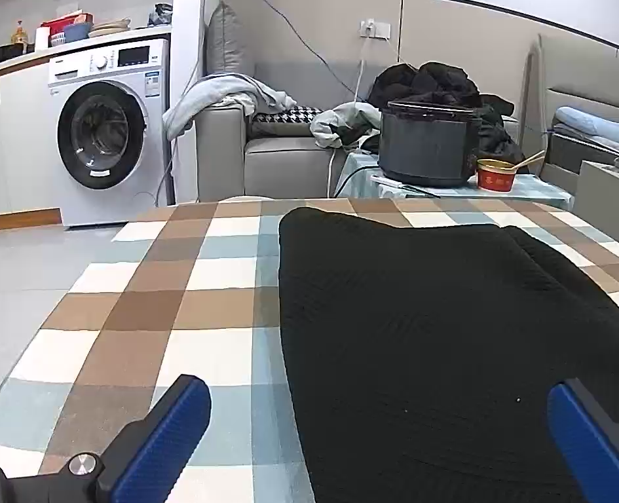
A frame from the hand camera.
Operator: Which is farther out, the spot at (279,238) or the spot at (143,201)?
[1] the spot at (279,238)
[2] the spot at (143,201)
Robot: 2
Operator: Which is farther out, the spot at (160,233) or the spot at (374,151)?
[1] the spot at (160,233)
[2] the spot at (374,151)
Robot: 2
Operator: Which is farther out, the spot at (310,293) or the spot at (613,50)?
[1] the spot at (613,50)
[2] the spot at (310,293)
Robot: 1
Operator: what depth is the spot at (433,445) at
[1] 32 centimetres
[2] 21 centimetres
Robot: 2
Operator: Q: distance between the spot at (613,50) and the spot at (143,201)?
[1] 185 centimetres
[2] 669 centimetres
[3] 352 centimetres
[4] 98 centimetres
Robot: 3
